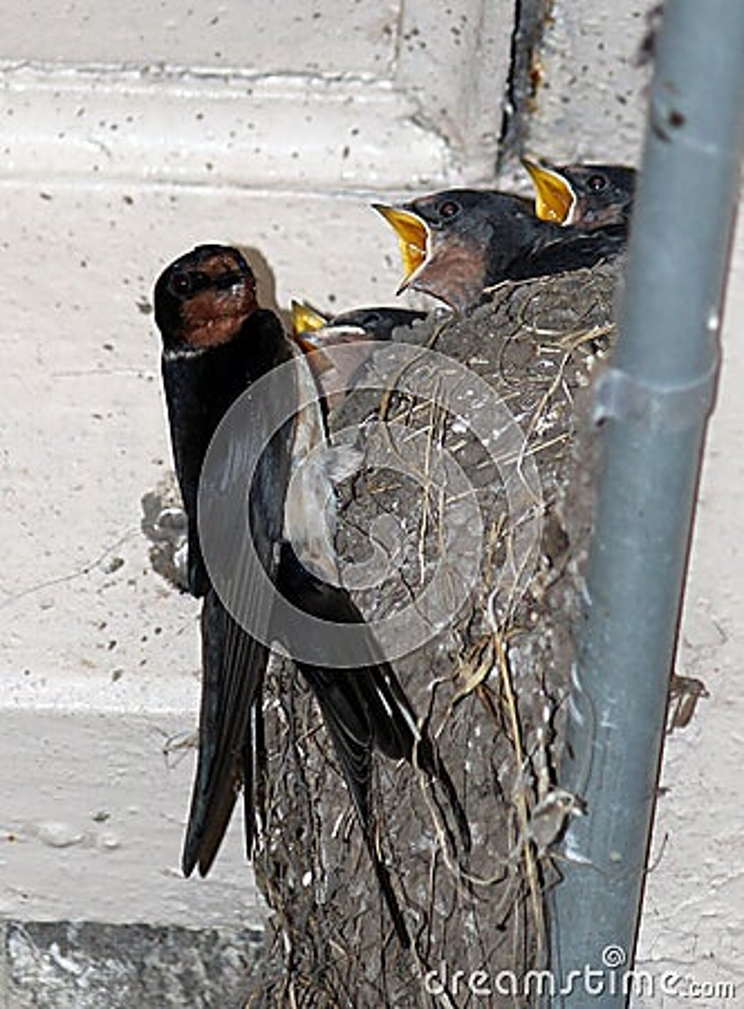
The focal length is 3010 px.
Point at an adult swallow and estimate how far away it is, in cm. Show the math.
Location: (290, 561)
Edge pixels: (202, 245), (404, 945)
Apparent size = sqrt((404 - 202)^2 + (945 - 245)^2) = 729 px
Physical size ≈ 17.6 cm
Distance = focal length * physical size / apparent size = 3010 * 17.6 / 729 = 72.7 cm
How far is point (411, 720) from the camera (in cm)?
66.4
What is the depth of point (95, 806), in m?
0.80
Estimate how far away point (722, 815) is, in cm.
66.8
